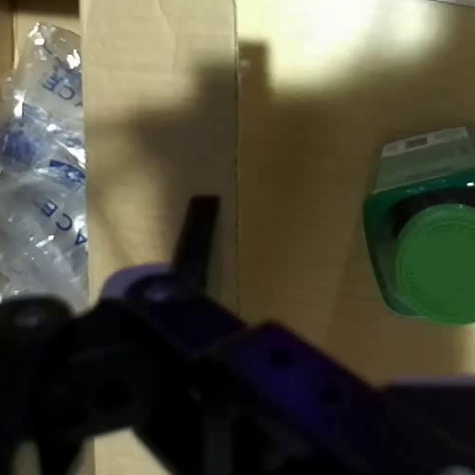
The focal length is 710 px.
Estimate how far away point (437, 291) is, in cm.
34.6
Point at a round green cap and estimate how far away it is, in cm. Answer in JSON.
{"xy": [454, 251], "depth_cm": 34.1}
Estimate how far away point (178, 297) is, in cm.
11.3
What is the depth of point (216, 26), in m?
0.28
